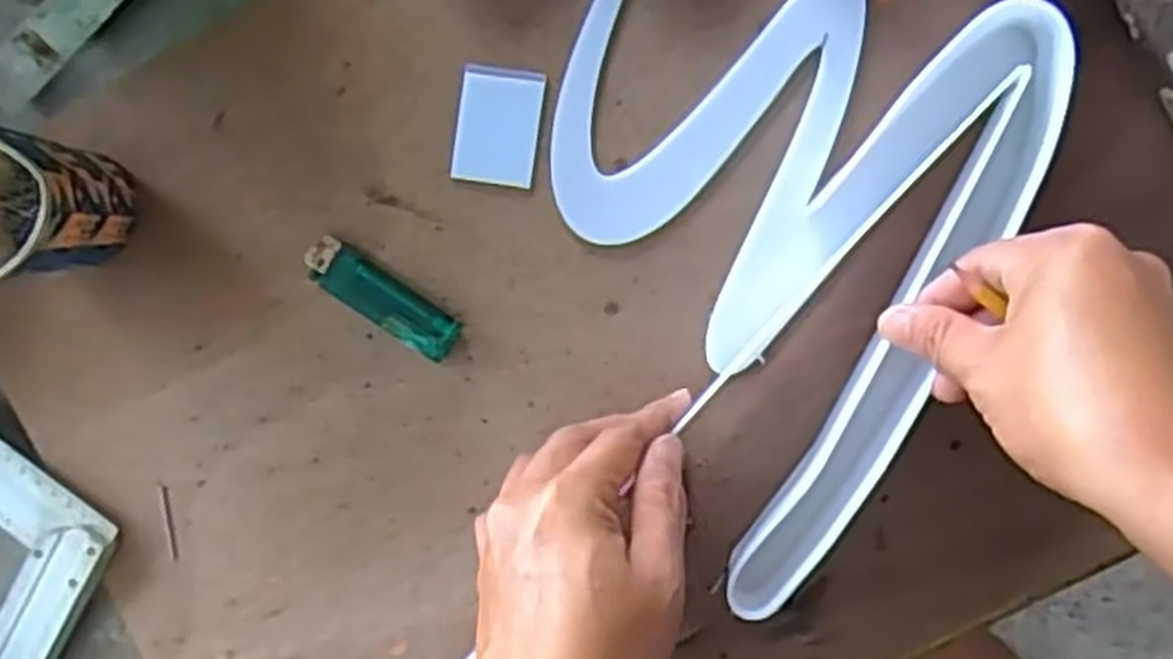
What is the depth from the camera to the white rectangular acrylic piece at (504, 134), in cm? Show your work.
Edges: (505, 68), (489, 185)
Physical span parallel to the image plane ≈ 5.5 cm
Span in the image = √((505 - 489)² + (185 - 68)²) = 118 px
Focal length ≈ 1020 px
Depth = focal length × physical span / span in the image = 1020 × 5.5 / 118 = 47.5 cm
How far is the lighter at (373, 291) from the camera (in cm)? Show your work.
Edges: (309, 248), (452, 350)
Physical span parallel to the image plane ≈ 8.4 cm
Span in the image = √((452 - 309)² + (350 - 248)²) = 176 px
Depth = focal length × physical span / span in the image = 1020 × 8.4 / 176 = 48.7 cm
